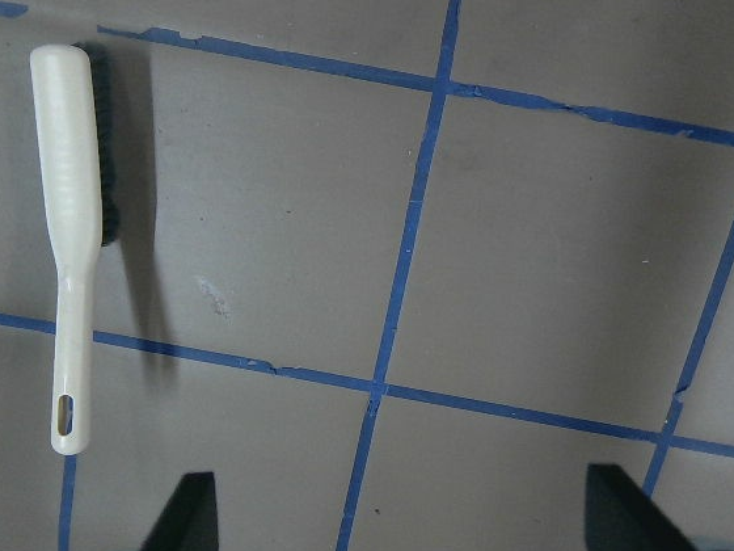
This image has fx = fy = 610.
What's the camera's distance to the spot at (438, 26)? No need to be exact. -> 43 centimetres
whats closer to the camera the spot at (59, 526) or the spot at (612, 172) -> the spot at (612, 172)
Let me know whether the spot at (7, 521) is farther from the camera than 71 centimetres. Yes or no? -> no
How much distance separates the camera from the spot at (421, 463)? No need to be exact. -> 52 centimetres
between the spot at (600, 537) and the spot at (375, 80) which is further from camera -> the spot at (375, 80)
